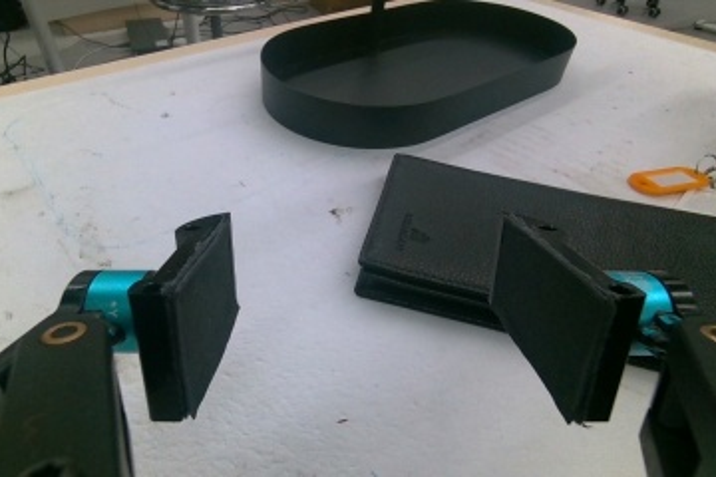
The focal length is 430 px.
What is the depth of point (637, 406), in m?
0.15
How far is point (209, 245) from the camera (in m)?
0.09
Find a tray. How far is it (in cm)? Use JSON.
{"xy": [382, 76], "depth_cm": 36.0}
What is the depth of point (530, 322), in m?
0.09
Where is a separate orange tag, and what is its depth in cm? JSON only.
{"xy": [673, 179], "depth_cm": 25.8}
